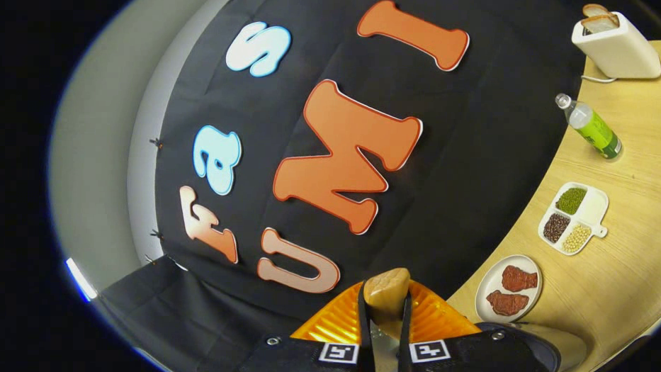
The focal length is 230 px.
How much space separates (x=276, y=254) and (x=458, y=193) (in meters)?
0.619

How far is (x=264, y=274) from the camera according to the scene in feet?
2.641

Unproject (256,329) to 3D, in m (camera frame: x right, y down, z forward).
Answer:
(-0.358, 0.681, 0.748)

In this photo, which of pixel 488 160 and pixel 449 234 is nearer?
pixel 488 160

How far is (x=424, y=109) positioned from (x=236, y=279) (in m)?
1.028

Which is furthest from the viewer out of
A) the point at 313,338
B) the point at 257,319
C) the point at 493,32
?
the point at 257,319

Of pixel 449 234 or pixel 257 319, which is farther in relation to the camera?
pixel 257 319

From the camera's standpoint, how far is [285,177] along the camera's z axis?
0.624 m

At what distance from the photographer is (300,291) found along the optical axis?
2.723 feet

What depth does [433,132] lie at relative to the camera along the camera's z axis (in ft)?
1.613

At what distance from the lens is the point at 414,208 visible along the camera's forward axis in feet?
1.840

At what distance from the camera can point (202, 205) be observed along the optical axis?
30.69 inches

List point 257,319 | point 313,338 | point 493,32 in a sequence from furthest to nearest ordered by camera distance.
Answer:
1. point 257,319
2. point 493,32
3. point 313,338

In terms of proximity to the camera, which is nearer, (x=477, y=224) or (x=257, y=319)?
(x=477, y=224)

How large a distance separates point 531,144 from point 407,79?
39.6cm

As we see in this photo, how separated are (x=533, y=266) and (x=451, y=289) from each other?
0.360 metres

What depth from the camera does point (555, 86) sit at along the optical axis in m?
0.335

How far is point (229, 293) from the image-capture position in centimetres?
89.9

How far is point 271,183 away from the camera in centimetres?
65.1

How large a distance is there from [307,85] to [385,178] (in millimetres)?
345

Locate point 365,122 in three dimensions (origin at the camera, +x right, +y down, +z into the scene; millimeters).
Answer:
(80, -175, 524)

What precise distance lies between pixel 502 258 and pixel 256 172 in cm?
76.6

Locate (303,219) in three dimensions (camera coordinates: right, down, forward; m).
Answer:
(-0.081, 0.110, 0.657)
